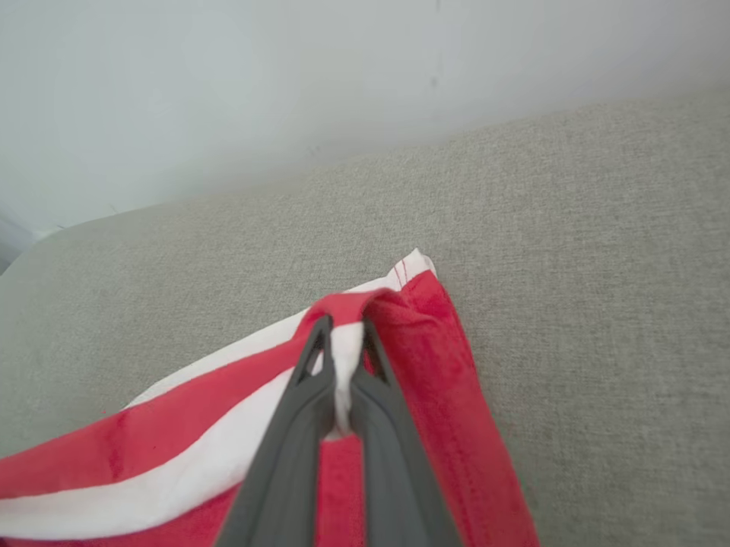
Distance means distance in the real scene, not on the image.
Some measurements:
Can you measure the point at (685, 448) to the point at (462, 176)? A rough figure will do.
17 cm
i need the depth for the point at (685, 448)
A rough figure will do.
13 cm
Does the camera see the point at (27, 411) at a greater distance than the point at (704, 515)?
Yes
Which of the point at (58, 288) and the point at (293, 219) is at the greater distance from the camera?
The point at (58, 288)
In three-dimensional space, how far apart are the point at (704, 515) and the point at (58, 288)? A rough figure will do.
49 cm
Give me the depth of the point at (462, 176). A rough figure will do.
24 cm
